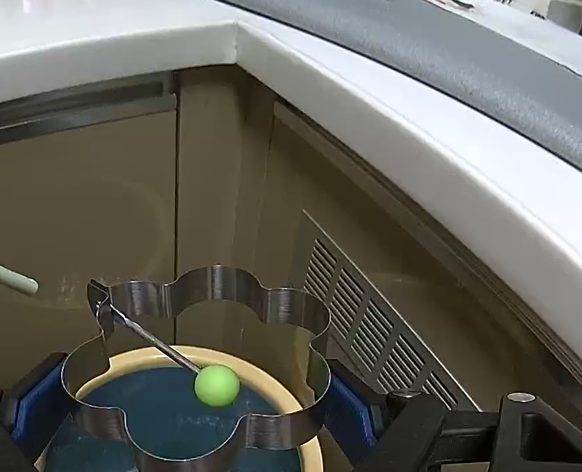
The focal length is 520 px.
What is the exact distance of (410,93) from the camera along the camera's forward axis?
0.322 metres

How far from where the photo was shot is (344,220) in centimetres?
38.6

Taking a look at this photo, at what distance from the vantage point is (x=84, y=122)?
377 millimetres

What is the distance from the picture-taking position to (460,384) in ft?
1.021

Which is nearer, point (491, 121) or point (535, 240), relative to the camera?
point (535, 240)

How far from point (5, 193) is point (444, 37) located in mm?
395

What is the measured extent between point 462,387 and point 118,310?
0.771 ft

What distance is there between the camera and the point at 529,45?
480 millimetres

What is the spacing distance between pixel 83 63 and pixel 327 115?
0.605 feet

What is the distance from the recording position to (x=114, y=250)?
1.443 ft

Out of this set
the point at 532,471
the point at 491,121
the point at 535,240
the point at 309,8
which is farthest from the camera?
the point at 309,8

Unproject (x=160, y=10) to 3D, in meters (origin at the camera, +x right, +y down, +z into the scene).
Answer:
(-0.109, -0.201, 0.418)

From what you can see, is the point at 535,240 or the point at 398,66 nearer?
the point at 535,240

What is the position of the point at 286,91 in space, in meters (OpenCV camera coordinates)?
(-0.002, -0.106, 0.372)

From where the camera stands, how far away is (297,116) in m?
0.402

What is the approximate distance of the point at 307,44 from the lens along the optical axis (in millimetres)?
375

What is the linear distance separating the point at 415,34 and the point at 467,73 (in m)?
0.092

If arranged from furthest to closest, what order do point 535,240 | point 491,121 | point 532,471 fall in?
point 491,121 → point 535,240 → point 532,471

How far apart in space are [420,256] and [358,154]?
0.074m

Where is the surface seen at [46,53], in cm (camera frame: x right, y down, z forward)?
(-17.3, -13.6, 33.2)

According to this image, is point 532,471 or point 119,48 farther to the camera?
point 119,48

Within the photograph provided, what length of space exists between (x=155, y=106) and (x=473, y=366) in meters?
0.310

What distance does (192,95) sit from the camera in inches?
16.69
